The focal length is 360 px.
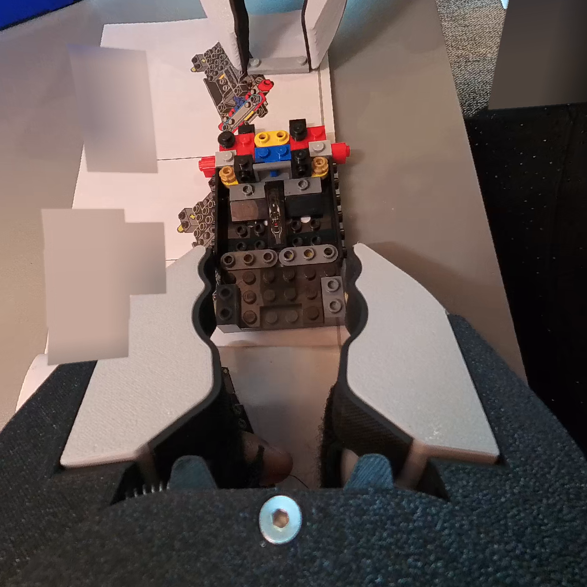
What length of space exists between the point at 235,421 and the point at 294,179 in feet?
0.326

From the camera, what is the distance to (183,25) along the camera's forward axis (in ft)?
0.643

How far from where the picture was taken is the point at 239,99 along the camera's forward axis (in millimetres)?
178

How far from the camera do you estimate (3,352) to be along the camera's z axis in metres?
0.150

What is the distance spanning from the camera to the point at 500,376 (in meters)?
0.078

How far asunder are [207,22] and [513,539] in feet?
0.825

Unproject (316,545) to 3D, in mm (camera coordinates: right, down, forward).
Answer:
(3, 33, 49)

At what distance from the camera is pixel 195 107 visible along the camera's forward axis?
0.588 feet

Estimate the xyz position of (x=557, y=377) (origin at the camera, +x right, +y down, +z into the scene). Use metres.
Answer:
(0.105, 0.033, 0.148)

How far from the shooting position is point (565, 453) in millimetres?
64

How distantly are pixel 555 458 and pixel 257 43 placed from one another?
21.8cm

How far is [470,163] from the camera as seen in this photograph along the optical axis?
0.164 metres

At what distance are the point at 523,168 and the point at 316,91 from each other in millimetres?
109

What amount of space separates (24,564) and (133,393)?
0.094 ft

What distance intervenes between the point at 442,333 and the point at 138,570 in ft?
0.242

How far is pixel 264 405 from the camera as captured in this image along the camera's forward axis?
0.134m

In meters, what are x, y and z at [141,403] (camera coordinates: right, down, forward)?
(-0.030, 0.022, 0.071)

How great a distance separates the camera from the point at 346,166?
0.167 metres
